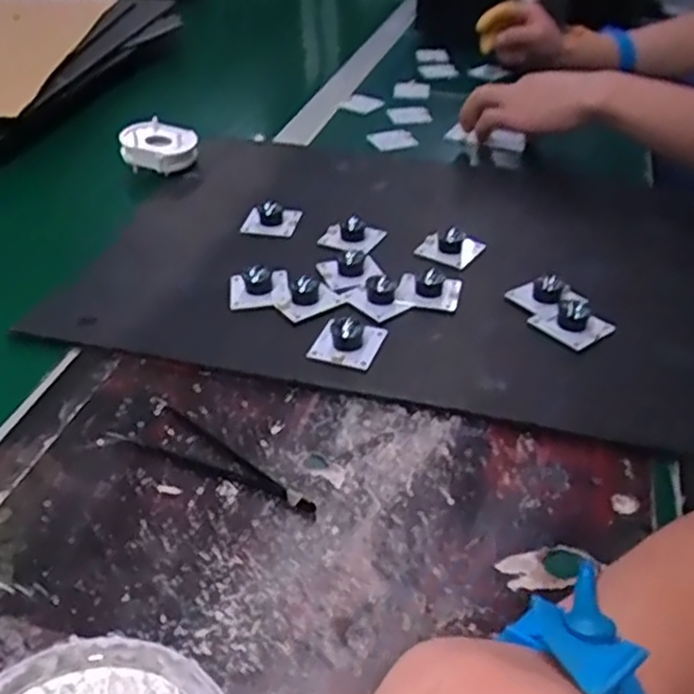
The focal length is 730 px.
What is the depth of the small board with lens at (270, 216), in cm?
62.8
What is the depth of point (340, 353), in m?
0.478
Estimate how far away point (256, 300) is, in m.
0.532
